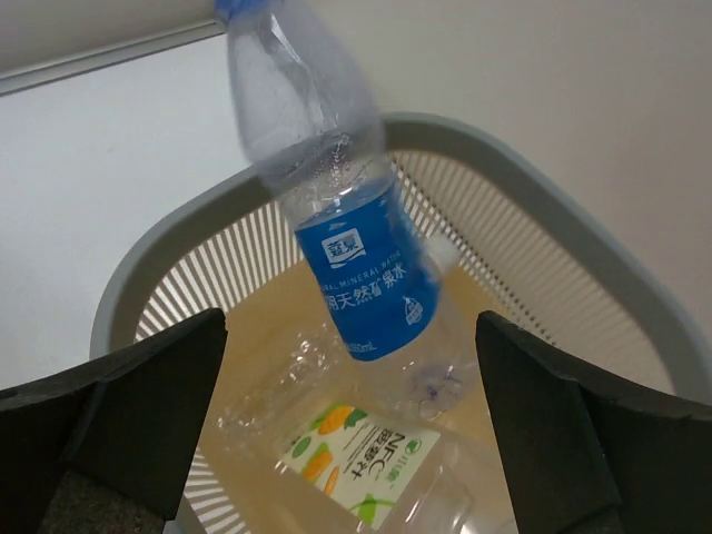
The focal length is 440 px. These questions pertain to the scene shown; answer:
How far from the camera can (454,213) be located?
293mm

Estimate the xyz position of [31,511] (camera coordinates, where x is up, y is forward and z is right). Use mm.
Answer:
(-39, 67, -52)

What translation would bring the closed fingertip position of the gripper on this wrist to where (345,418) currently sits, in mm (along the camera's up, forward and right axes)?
(-77, 121, -7)

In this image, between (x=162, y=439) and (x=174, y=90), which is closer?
(x=162, y=439)

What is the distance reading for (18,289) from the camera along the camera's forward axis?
0.477 metres

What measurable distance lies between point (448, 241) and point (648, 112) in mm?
185

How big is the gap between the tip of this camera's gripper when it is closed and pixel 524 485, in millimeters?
72

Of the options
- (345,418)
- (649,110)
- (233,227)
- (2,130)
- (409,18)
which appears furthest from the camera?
(2,130)

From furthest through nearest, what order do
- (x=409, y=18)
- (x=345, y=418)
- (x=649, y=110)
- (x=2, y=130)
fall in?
(x=2, y=130) > (x=409, y=18) > (x=649, y=110) > (x=345, y=418)

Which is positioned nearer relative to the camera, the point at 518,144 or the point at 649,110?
the point at 649,110

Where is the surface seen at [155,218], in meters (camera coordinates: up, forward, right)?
(0.057, 0.543, -0.264)

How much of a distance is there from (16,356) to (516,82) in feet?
1.880

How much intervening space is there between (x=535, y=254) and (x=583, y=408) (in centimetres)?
20.6

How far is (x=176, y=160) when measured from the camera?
0.589 metres

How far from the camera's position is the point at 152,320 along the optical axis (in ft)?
0.673

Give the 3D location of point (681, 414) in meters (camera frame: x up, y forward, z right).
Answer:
(-0.022, 0.062, 0.045)

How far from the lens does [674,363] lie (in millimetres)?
220

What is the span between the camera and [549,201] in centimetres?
24.2

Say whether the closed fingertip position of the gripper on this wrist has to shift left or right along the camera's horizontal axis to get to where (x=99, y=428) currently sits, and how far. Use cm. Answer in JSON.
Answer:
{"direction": "left", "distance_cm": 4.4}

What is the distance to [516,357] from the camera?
4.29 inches

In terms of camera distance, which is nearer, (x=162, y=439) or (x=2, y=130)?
(x=162, y=439)

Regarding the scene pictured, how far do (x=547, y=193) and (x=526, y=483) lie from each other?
17.7 cm

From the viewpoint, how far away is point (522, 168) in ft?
0.805

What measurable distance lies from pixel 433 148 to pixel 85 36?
2.272 ft

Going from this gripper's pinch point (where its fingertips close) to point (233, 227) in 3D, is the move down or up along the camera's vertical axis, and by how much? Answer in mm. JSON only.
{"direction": "up", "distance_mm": 38}

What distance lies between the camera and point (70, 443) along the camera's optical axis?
0.073m

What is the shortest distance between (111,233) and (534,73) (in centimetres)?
49.9
